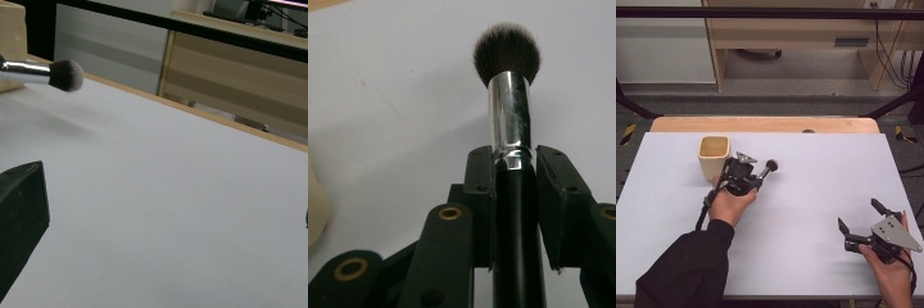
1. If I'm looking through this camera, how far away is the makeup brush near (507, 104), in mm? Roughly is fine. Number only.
99
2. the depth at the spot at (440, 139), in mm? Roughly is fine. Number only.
191
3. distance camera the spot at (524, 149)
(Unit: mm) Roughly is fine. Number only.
92
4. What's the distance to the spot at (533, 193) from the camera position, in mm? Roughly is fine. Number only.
86
